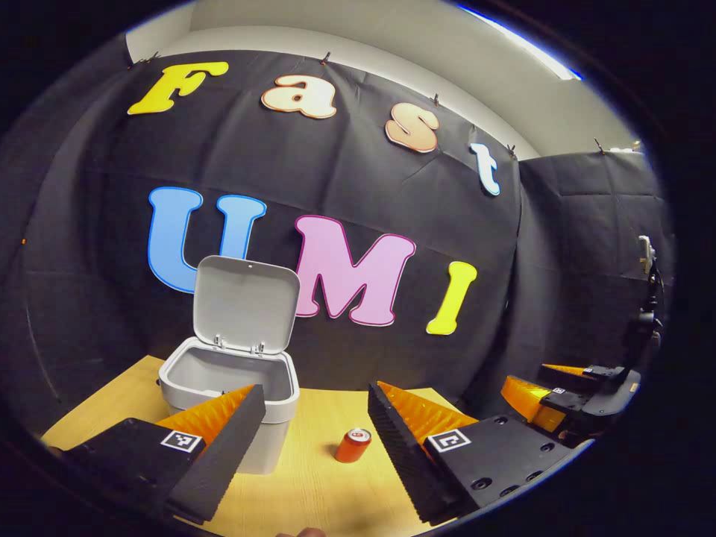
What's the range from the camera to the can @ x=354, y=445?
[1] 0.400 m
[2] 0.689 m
[1]

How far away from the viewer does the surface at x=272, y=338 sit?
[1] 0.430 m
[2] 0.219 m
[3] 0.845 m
[1]

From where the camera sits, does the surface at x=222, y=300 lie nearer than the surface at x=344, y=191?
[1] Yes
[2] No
[1]

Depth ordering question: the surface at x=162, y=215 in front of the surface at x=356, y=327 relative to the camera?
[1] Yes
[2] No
[1]

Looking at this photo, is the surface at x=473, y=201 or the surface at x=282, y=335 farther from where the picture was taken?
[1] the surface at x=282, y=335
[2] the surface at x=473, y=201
[2]

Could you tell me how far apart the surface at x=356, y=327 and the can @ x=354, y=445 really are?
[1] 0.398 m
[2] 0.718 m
[1]

